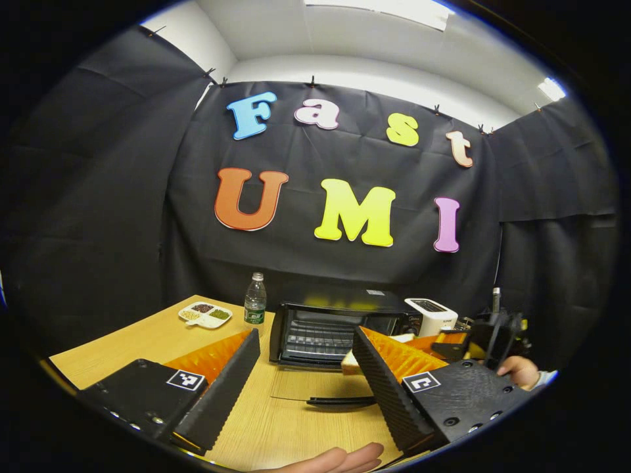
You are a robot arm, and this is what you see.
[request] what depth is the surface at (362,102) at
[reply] The depth is 0.870 meters.
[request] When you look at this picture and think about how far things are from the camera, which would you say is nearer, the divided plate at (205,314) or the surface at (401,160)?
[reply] Closer: the divided plate at (205,314)
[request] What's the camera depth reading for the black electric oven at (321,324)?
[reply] Around 0.567 meters.
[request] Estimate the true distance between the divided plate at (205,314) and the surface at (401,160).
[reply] 1.058 meters or so.
